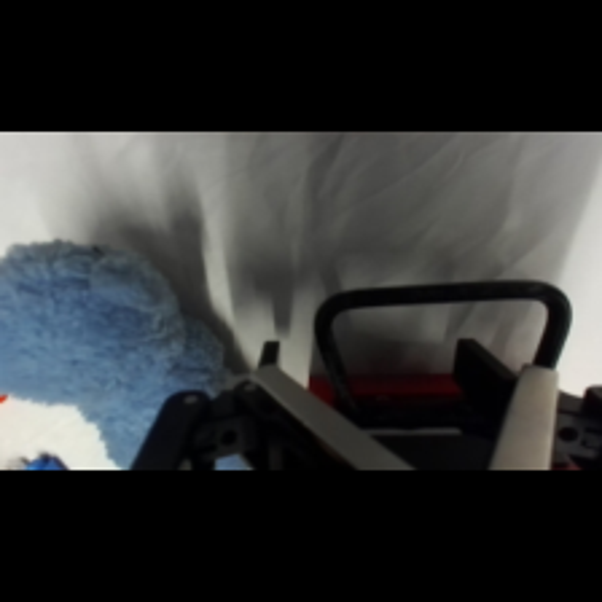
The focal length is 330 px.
The distance from the camera to the surface at column 299, row 184 is 14.1 cm.
The surface at column 30, row 240 appears at a camera distance of 15.8 cm.
The surface at column 299, row 184 lies at a distance from the surface at column 345, row 444 of about 10.8 cm.
As for the surface at column 345, row 444 and the surface at column 264, row 305, the farther away is the surface at column 264, row 305.
